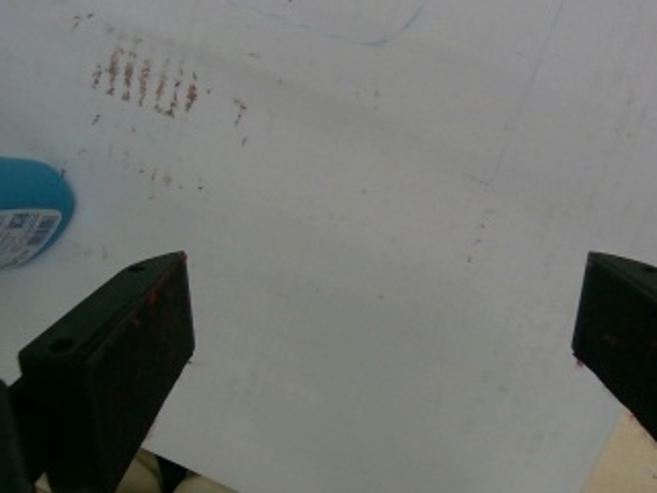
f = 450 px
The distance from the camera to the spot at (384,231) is 12 inches.
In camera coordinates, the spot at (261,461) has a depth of 13 inches.
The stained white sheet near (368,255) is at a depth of 12 inches.
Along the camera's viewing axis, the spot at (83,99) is 13 inches out.
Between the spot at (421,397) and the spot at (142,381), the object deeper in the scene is the spot at (421,397).
